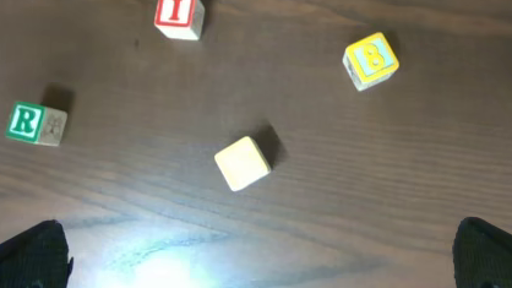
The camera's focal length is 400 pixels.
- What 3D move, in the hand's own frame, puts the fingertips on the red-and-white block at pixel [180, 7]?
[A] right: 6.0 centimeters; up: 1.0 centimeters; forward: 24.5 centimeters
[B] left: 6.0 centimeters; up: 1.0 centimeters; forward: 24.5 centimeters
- [B]
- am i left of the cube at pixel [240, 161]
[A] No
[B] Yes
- [A]
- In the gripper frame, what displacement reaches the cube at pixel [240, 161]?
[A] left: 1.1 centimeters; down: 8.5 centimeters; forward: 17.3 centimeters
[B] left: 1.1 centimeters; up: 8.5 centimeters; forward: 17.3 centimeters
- [A]
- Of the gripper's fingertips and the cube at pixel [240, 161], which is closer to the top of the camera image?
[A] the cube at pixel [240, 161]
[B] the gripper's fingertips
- [A]
